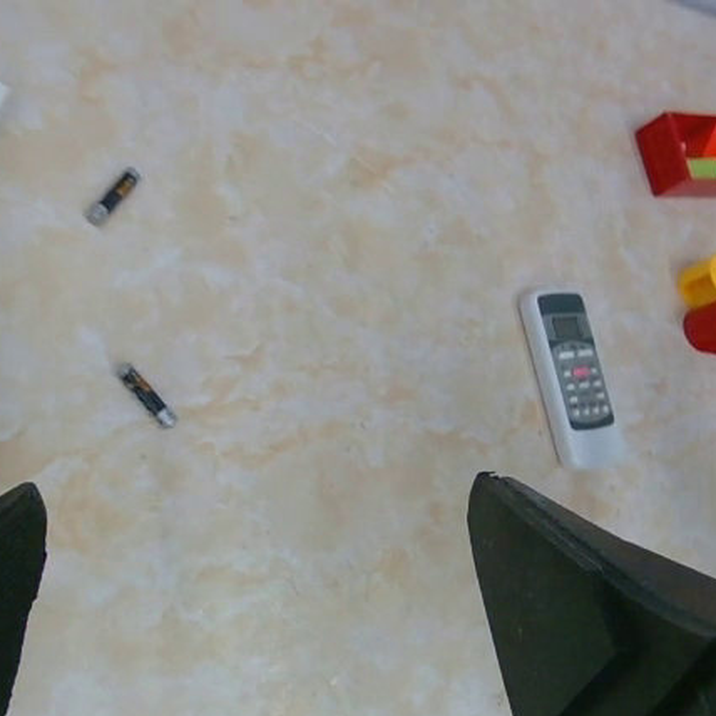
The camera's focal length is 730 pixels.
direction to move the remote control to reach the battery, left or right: left
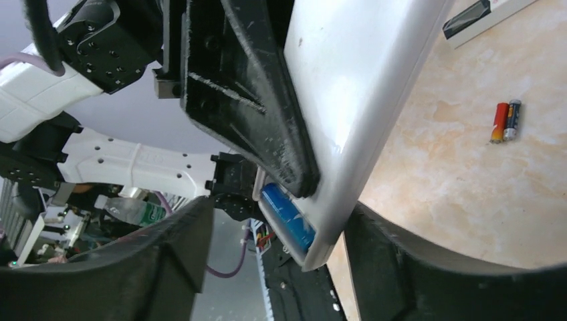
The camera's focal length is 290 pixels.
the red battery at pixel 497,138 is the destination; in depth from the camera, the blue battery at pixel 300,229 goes farther
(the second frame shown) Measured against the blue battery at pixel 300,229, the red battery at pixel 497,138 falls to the right in the image.
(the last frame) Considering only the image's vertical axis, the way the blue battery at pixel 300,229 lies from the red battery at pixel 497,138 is down.
